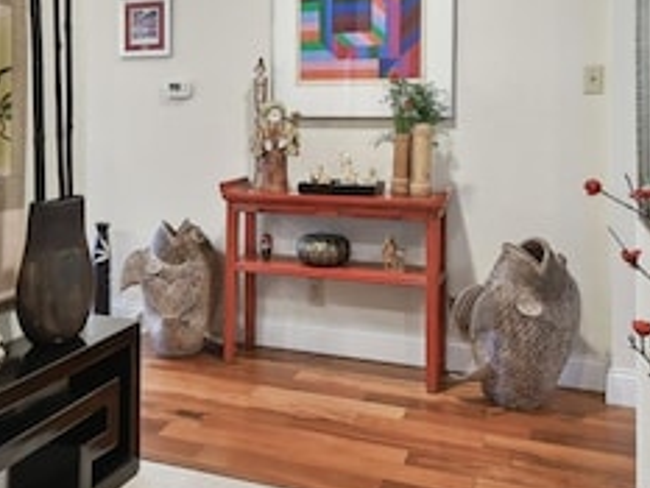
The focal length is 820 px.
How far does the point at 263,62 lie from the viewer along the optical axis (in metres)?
4.07

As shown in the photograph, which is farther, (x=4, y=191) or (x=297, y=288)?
(x=297, y=288)

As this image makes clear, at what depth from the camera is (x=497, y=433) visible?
11.1ft

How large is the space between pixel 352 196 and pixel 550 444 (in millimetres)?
1236

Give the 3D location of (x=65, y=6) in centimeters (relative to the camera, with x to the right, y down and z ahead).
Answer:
(-85, -77, 252)

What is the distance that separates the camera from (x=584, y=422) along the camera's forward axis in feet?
11.6

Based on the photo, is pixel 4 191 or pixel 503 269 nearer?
pixel 4 191

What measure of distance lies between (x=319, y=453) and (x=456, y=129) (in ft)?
5.36

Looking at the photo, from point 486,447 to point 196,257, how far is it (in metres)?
1.62

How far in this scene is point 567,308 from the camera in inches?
141

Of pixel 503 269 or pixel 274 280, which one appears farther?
pixel 274 280

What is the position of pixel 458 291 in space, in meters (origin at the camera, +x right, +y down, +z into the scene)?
(0.59, 0.19, 4.01)

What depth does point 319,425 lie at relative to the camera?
338 cm

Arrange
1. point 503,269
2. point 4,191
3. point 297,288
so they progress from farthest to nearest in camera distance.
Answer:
point 297,288
point 503,269
point 4,191

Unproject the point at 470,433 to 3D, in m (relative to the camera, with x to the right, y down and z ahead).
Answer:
(0.52, 0.69, 3.37)

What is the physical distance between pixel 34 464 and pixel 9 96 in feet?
3.76

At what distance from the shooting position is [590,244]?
151 inches

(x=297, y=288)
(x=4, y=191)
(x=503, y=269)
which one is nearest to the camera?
(x=4, y=191)

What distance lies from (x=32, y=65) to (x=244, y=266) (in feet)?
5.62

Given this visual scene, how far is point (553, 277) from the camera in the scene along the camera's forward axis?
3583 millimetres

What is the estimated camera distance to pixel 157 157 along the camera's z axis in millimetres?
4353

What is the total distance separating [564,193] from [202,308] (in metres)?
1.77

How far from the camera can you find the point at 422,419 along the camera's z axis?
3.47m
